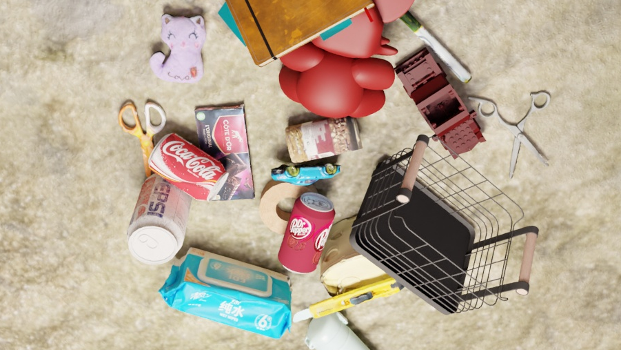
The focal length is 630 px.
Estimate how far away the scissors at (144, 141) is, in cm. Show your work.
Opposite edges: (164, 109), (146, 176)
True size across the line of sight ≈ 10.3 cm
Size in the image = √((164 - 146)² + (176 - 109)²) = 69 px
Distance from the camera = focal length · true size / size in the image = 630 · 10.3 / 69 = 94.0 cm
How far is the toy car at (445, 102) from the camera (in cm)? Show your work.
Opposite edges: (409, 55), (471, 149)
True size across the line of sight ≈ 16.2 cm
Size in the image = √((471 - 409)² + (149 - 55)²) = 113 px
Distance from the camera = focal length · true size / size in the image = 630 · 16.2 / 113 = 90.3 cm
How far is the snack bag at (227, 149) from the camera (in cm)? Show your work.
Opposite edges: (218, 105), (230, 200)
True size across the line of sight ≈ 14.4 cm
Size in the image = √((230 - 218)² + (200 - 105)²) = 96 px
Distance from the camera = focal length · true size / size in the image = 630 · 14.4 / 96 = 94.5 cm
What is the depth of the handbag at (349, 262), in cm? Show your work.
Opposite edges: (336, 222), (369, 284)
True size across the line of sight ≈ 10.8 cm
Size in the image = √((369 - 336)² + (284 - 222)²) = 70 px
Distance from the camera = focal length · true size / size in the image = 630 · 10.8 / 70 = 97.2 cm
